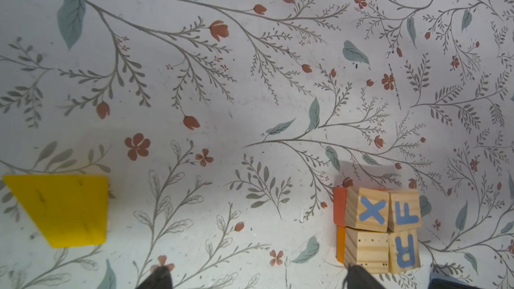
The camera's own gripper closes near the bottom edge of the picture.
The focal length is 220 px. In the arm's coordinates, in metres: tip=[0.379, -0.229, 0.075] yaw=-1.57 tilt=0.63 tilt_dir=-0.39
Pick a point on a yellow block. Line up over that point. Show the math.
Yellow block: pixel (62, 209)
Spot straight below the gripper: (233, 238)
Offset right in the image ≈ -0.096 m
Offset up in the image ≈ 0.025 m
Image right, in the arm's axes = (cos(yaw), sin(yaw)) = (cos(-1.57), sin(-1.57)) = (0.001, -1.000)
Image up, in the arm's axes = (-sin(yaw), cos(yaw)) = (1.000, 0.001)
Move = offset right * image right + offset up * image up = -0.096 * (0.001, -1.000) + 0.025 * (1.000, 0.001) = (0.025, 0.096) m
Target = tip + move = (0.379, -0.229) + (0.025, 0.096) = (0.404, -0.133) m
Distance to move = sqrt(0.025^2 + 0.096^2) = 0.099 m
Lined up already (within 0.02 m)? 0.099 >= 0.02, so no
